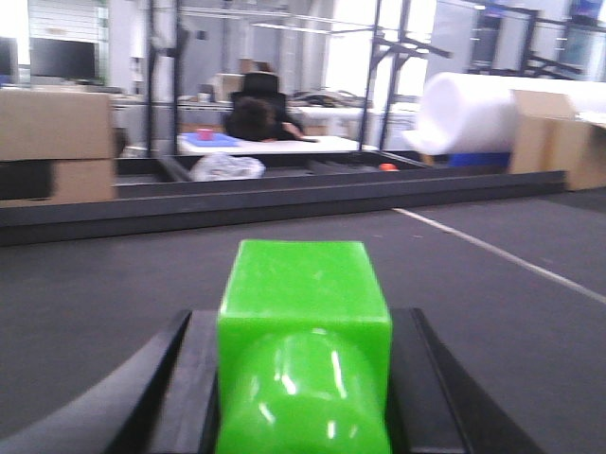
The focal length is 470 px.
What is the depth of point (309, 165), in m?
2.097
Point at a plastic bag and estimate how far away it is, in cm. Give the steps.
Location: (218, 165)
Edges: (192, 167), (263, 164)
Apparent size = √((263 − 192)² + (167 − 164)²) = 71 px
Physical size ≈ 26.6 cm
Distance from the camera = focal length × physical size / apparent size = 470 × 26.6 / 71 = 176.1 cm
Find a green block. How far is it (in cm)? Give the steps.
Location: (306, 322)
Edges: (218, 346), (389, 348)
Apparent size = √((389 − 218)² + (348 − 346)²) = 171 px
Physical size ≈ 3.5 cm
Distance from the camera = focal length × physical size / apparent size = 470 × 3.5 / 171 = 9.6 cm
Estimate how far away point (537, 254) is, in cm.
101.7
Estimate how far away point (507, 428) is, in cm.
8.5
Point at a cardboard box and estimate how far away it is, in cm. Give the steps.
Location: (44, 125)
Edges: (57, 92), (57, 158)
Apparent size = 158 − 92 = 66 px
Physical size ≈ 11.5 cm
Distance from the camera = focal length × physical size / apparent size = 470 × 11.5 / 66 = 81.9 cm
